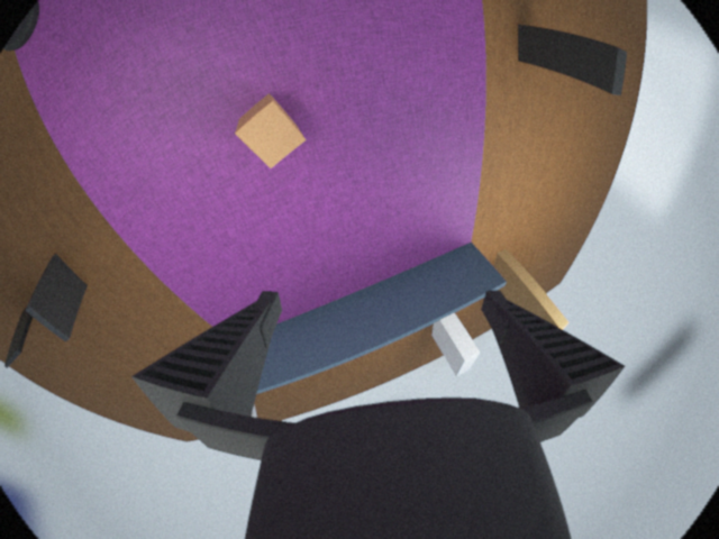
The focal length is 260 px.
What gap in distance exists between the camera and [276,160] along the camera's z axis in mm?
305

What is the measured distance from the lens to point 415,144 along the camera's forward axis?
45.9 cm

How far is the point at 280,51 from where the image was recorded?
268 mm

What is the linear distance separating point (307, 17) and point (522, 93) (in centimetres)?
173.1

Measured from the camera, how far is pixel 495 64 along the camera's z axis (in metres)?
1.040

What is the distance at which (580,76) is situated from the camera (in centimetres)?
72.2

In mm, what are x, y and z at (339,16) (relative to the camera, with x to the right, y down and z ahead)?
(-29, -369, 251)

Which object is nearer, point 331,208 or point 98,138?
point 98,138

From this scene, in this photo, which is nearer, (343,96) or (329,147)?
(343,96)

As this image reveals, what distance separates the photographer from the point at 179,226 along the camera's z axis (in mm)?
397

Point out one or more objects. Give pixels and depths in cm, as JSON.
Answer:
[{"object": "box", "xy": [269, 131], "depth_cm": 27.4}]

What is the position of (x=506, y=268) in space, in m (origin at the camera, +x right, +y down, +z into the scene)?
(1.524, -0.006, 2.418)

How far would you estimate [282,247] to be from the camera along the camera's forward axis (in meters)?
0.527

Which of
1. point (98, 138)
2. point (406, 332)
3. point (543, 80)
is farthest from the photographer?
point (543, 80)

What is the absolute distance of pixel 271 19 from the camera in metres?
0.227

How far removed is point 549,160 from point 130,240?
8.941ft

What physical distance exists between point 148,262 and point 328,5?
562 millimetres

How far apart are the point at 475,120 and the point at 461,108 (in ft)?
0.176
